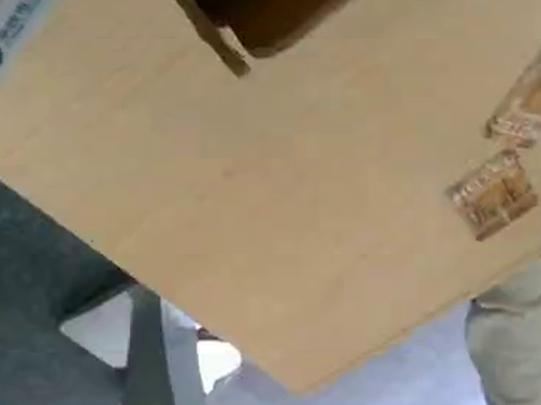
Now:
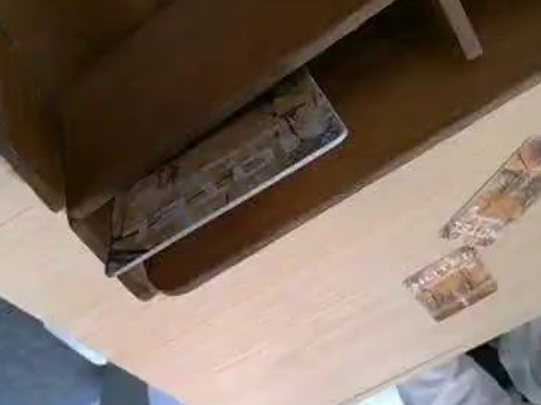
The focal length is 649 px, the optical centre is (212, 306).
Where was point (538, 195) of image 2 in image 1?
out of view
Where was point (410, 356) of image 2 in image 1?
[450, 287]
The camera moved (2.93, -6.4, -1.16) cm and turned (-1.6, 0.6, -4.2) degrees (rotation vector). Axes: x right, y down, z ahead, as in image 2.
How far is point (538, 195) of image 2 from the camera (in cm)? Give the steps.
In image 1: out of view, so can't triangulate
Depth by eye ≈ 42.9 cm
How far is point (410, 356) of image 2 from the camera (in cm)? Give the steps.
In image 1: (450, 287)
Lens distortion: small
Corrected for the turn = (450, 287) rotated by (1.6, -0.6, 4.2) degrees = (444, 286)
Disparity in y = 286 − 356 = -70 px
Pixels from centre = 286 − 306 = -20 px
Depth = (focal length × move down − pixels from centre × move ahead) / disparity = (649 × (-6.4) − (-20) × (-1.16)) / (-70) = (-4153.6 − 23.2) / (-70) = -4176.8 / (-70) = 59.7 cm
